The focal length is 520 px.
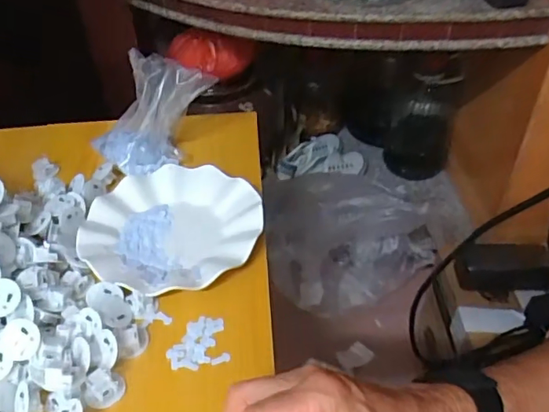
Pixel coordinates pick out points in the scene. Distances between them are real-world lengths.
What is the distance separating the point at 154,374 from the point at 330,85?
1043 mm

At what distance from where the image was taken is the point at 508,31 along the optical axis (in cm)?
87.8

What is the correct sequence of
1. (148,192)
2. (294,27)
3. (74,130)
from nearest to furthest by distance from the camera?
(148,192) → (74,130) → (294,27)

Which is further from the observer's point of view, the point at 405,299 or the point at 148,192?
the point at 405,299

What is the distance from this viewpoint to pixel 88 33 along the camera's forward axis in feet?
3.736

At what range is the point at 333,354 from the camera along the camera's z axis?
105.2cm

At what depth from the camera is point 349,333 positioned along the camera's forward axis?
3.588 feet

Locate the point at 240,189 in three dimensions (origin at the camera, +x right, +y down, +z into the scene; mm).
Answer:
(-37, -19, 576)

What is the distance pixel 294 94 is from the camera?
1.323 m

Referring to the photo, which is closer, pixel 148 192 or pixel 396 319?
pixel 148 192

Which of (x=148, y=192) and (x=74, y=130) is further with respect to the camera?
(x=74, y=130)

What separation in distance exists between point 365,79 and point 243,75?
33.6 centimetres

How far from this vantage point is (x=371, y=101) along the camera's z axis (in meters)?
1.371

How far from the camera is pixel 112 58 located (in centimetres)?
119.3

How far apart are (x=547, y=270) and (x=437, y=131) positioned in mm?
554

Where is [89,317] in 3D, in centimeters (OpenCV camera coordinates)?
(-16.0, 9.6, 44.5)

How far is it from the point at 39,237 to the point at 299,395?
36.0 centimetres

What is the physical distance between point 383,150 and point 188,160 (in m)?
0.908

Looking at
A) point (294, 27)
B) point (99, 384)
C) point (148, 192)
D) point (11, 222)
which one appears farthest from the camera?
point (294, 27)

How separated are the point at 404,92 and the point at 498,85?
237 millimetres

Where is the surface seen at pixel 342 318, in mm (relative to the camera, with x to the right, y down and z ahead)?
(142, 236, 1117)

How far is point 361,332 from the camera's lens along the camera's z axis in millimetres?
1094

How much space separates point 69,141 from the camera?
0.678 meters
